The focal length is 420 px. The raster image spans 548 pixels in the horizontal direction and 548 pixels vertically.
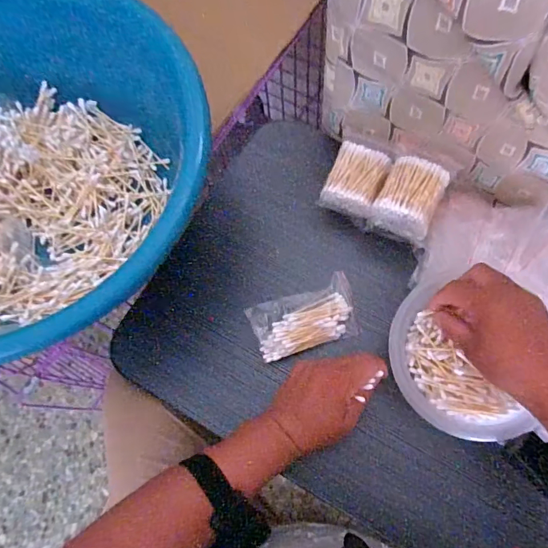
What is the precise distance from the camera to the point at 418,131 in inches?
19.14

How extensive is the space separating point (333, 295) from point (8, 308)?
34.0cm

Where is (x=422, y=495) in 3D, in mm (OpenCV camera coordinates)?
(158, 235, 407)

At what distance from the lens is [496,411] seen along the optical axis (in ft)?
1.26

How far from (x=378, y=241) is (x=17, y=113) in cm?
45.0

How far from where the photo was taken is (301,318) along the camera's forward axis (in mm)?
455

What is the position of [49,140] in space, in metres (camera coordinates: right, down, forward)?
(-0.259, -0.151, 0.530)

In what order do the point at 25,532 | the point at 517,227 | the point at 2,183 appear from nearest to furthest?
the point at 517,227, the point at 2,183, the point at 25,532

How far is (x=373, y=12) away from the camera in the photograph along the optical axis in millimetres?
387

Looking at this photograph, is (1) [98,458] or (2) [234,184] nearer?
(2) [234,184]

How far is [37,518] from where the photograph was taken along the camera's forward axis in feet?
2.75

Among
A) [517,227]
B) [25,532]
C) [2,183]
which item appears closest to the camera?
[517,227]

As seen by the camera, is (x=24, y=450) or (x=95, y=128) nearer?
(x=95, y=128)

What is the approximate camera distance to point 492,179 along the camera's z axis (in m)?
0.49

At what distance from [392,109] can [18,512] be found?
1.00 metres

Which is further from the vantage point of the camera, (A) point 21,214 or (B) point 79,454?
(B) point 79,454

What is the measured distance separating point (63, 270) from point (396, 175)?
1.224 ft

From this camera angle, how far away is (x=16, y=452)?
2.917ft

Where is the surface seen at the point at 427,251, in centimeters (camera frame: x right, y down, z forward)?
(18.3, -2.5, 48.3)

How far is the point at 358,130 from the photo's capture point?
1.717 feet

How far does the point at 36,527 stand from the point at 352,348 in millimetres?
800

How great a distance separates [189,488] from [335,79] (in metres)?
0.44

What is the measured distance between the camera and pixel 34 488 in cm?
86.2
